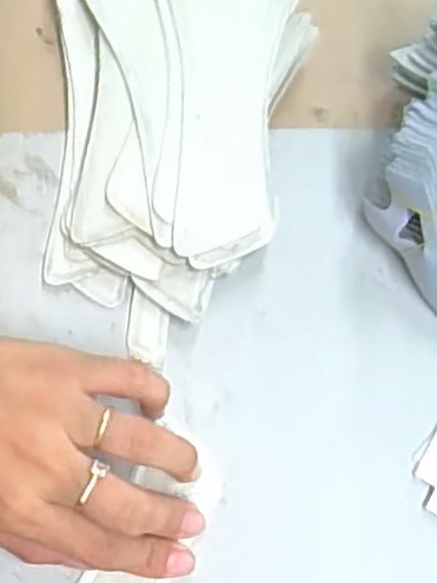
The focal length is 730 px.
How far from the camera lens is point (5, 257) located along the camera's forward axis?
34.6 cm

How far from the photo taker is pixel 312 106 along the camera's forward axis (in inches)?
14.57

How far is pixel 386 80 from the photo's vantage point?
0.37 m

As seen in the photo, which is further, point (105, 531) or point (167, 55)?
point (167, 55)

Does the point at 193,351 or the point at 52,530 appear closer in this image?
the point at 52,530

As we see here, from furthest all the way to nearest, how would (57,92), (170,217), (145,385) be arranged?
(57,92), (170,217), (145,385)

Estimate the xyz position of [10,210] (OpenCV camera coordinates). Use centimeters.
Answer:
(-10.1, -3.9, 35.2)

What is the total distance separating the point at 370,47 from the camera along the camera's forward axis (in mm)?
382

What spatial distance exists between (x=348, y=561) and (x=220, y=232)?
0.498 feet

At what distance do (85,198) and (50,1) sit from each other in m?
0.11

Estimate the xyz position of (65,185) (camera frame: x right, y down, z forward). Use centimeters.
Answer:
(-7.4, -5.1, 35.3)

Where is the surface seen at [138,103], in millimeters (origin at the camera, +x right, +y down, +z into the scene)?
(-38, -88, 346)

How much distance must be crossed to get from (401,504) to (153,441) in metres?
0.11

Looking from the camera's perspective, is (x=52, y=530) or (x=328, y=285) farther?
(x=328, y=285)

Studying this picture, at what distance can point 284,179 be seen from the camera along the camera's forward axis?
1.179 ft

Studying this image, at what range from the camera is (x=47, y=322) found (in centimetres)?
33.7

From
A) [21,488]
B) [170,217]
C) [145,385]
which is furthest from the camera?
[170,217]

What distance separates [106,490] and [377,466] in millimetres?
121

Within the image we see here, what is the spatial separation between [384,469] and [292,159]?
153mm

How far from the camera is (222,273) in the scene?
0.34 meters

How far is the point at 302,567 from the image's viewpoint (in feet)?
1.02

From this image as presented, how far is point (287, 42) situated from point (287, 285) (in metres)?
0.12

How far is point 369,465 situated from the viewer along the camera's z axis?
0.32 meters
